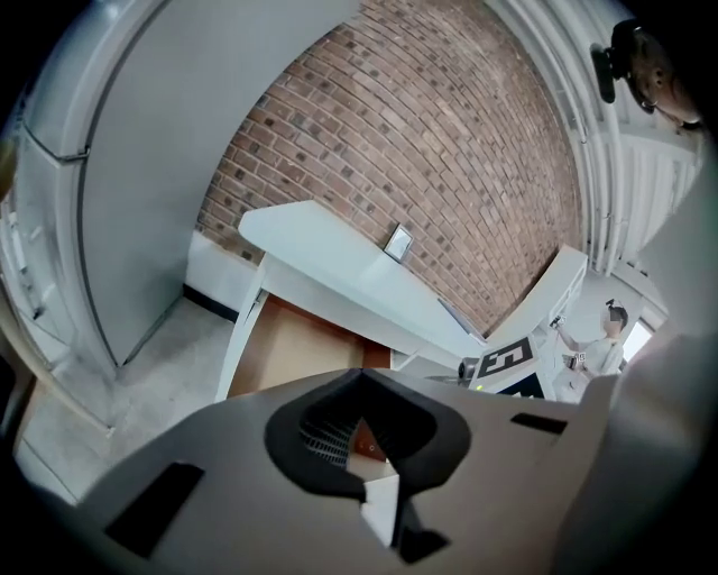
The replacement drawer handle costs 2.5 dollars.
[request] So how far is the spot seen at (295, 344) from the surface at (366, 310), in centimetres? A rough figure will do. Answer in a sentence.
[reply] It comes to 20 cm.
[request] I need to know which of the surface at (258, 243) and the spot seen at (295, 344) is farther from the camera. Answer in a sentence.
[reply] The farther one is the spot seen at (295, 344).
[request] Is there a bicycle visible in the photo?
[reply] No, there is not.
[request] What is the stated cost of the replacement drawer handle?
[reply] 2.5 dollars
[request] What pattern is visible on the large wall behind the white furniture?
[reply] The wall shows a pattern of rectangular bricks laid in rows.
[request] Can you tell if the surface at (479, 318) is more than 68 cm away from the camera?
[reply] Yep
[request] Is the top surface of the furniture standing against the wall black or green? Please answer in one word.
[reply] White
